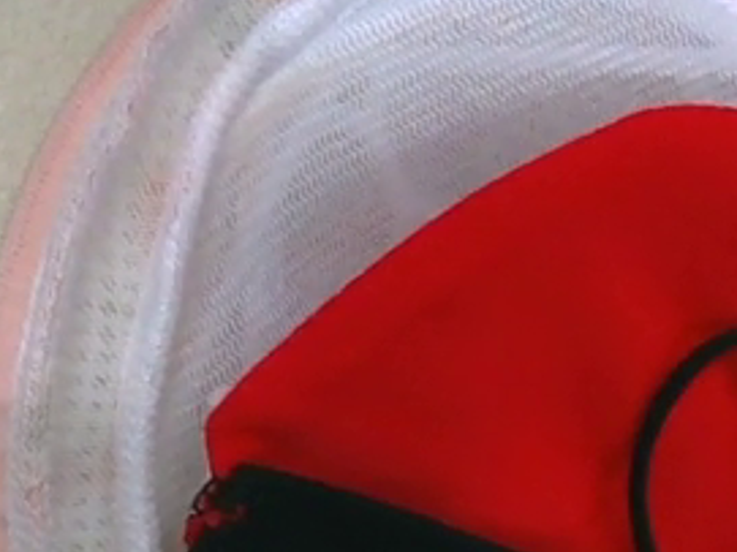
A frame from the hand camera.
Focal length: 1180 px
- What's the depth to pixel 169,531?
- approximately 16.1 centimetres
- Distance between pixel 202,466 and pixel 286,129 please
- approximately 4.9 centimetres
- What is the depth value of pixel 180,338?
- approximately 16.1 centimetres
